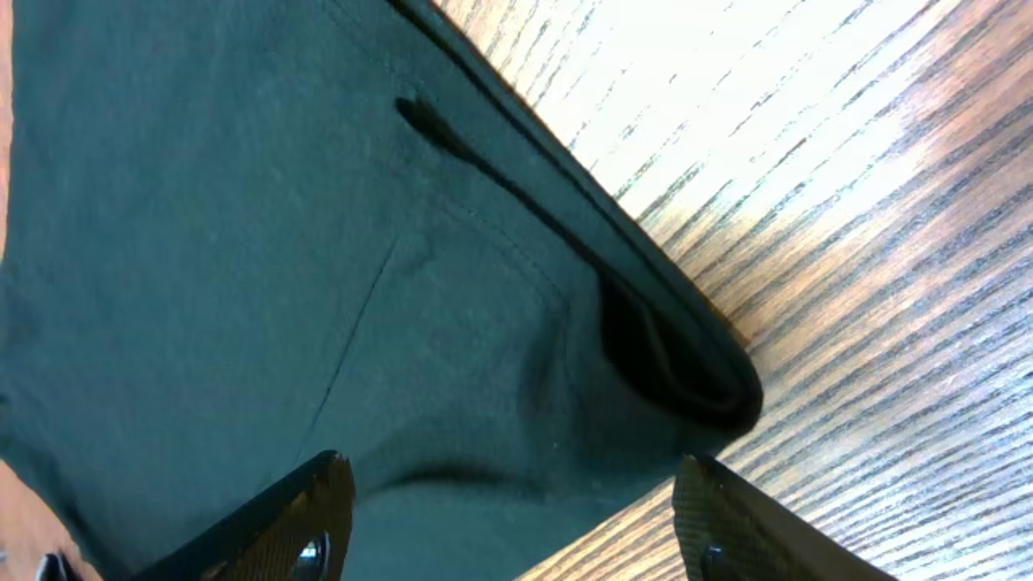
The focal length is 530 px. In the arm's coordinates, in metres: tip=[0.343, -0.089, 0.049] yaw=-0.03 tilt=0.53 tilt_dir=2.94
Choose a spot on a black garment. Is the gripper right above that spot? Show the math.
Black garment: at (328, 265)
Going straight down, the gripper lands at: (615, 358)
Error right in the picture ≈ -0.114 m
Error up in the picture ≈ 0.007 m
Picture right, in the arm's axes = (cos(yaw), sin(yaw)) = (cos(-0.03), sin(-0.03)) = (1.000, -0.030)
Picture up, in the arm's axes = (-sin(yaw), cos(yaw)) = (0.030, 1.000)
Move = error right * picture right + error up * picture up = -0.114 * (1.000, -0.030) + 0.007 * (0.030, 1.000) = (-0.114, 0.010) m
New position = tip + move = (0.343, -0.089) + (-0.114, 0.010) = (0.229, -0.079) m
Distance to move = sqrt((-0.114)^2 + 0.010^2) = 0.114 m
Lined up (within 0.02 m)? 0.114 >= 0.02, so no
